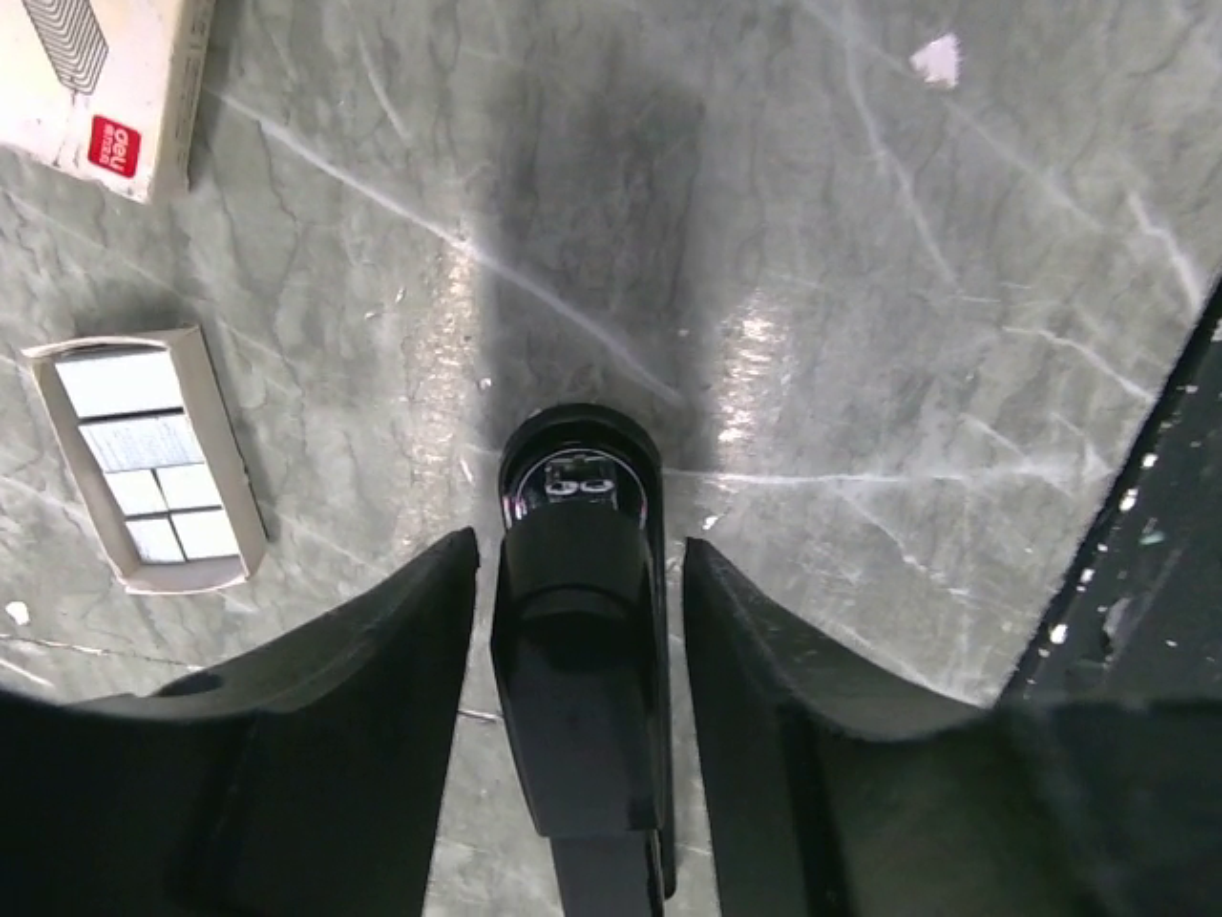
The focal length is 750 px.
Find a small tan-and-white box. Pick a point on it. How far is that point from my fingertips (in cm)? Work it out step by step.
Where the fingertips would meet: pixel (578, 552), depth ≈ 14.9 cm
Small tan-and-white box: pixel (134, 381), depth ≈ 15.1 cm
Forward = object depth - fingertip depth = 15.1 - 14.9 = 0.2 cm
Right of the fingertips ≈ -9.1 cm
Down from the fingertips ≈ -3.4 cm
Straight-line distance = √(forward² + right² + down²) = √(0.2² + (-9.1)² + (-3.4)²) = 9.7 cm
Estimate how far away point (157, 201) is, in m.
0.148
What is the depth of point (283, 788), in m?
0.063
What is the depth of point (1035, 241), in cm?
15.2
